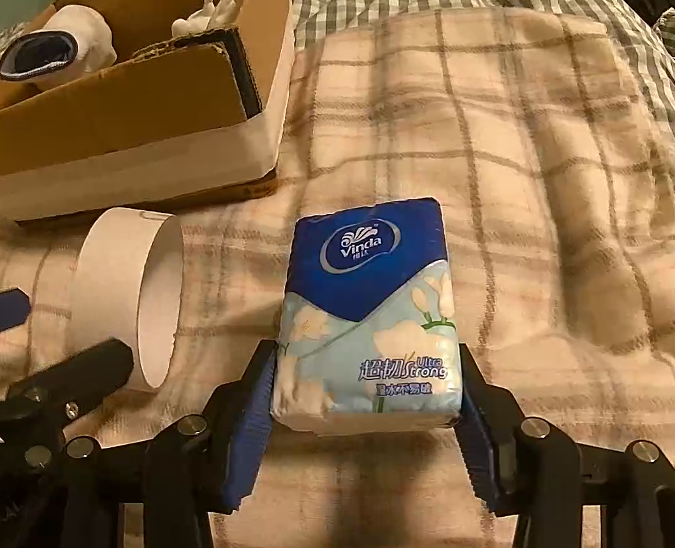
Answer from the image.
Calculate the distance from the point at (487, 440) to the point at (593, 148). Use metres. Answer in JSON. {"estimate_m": 0.194}
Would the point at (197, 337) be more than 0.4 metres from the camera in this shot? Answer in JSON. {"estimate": false}
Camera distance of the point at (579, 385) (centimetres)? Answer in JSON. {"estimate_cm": 11.9}
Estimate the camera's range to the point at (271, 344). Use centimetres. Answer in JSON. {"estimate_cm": 11.2}
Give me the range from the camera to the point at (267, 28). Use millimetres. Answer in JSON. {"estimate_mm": 175}
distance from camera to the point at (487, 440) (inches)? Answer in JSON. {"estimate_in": 2.8}
